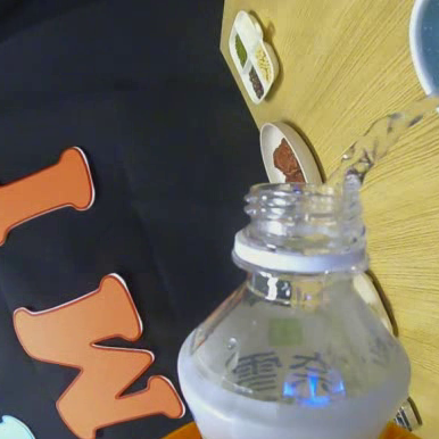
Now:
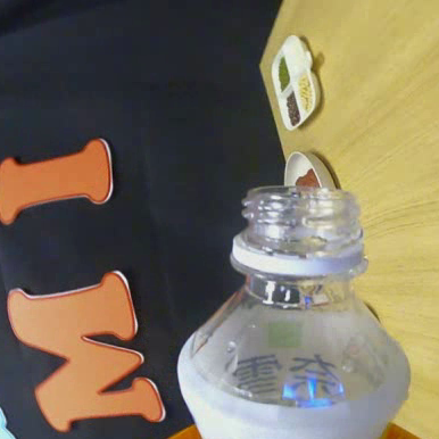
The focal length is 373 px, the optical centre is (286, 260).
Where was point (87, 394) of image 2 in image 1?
[105, 400]
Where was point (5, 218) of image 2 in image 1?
out of view
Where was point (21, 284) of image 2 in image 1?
[23, 303]
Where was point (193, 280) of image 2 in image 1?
[189, 271]
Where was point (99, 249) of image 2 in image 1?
[92, 255]
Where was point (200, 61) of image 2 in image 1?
[157, 55]
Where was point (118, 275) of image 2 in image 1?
[115, 277]
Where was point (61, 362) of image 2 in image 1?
[76, 372]
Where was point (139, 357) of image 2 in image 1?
[149, 356]
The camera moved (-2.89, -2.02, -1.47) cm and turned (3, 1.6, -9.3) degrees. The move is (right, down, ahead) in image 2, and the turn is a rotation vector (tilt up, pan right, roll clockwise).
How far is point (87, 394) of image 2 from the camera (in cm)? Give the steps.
In image 1: (105, 400)
Lens distortion: too large to triangulate
Depth by eye ≈ 67.0 cm
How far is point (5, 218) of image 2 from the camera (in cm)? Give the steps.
In image 1: out of view, so can't triangulate
Depth by eye ≈ 66.7 cm
